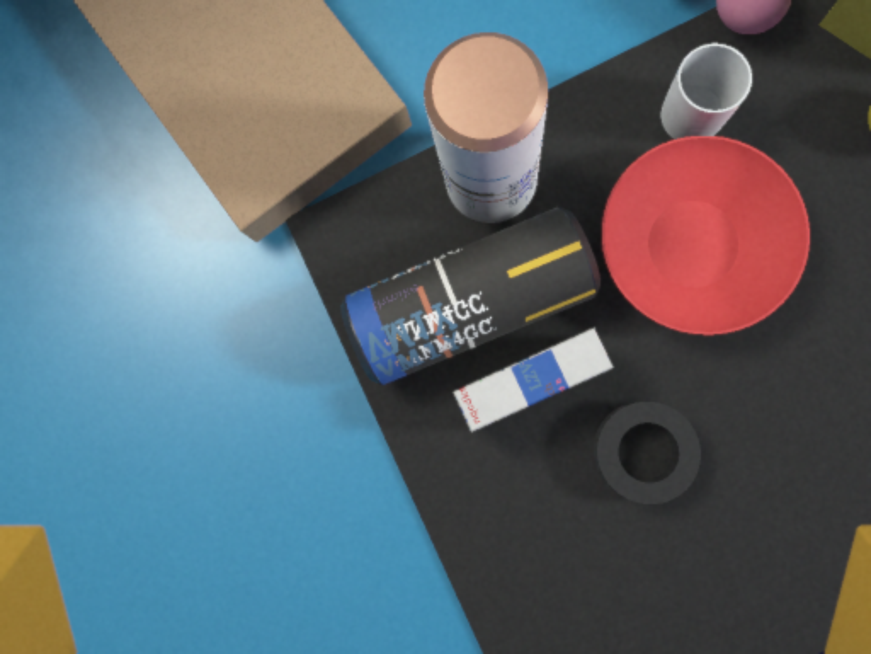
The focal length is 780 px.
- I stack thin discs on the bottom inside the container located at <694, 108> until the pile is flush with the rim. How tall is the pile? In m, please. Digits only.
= 0.048
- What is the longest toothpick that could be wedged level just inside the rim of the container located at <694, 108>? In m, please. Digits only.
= 0.035
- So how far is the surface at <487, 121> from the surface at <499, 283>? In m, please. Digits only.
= 0.098
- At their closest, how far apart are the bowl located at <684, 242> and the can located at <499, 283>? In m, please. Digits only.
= 0.007
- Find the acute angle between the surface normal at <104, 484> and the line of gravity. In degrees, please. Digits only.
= 0
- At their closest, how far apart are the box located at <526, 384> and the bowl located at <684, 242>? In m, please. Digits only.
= 0.026
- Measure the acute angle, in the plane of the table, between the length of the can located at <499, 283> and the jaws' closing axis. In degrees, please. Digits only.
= 22
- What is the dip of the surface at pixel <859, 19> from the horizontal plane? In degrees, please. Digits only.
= 90
